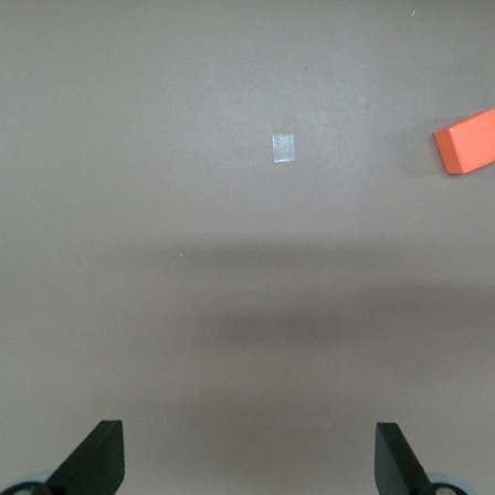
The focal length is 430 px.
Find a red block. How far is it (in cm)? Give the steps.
Location: (474, 143)
Endpoints: (463, 119), (481, 166)
Size in pixels = √((481 − 463)² + (166 − 119)²) = 50 px
True size ≈ 5.3 cm
Distance = focal length × true size ÷ size in pixels = 430 × 5.3 ÷ 50 = 45.6 cm
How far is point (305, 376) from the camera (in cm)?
54.0
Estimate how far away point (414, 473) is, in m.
0.116
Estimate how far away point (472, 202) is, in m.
0.486
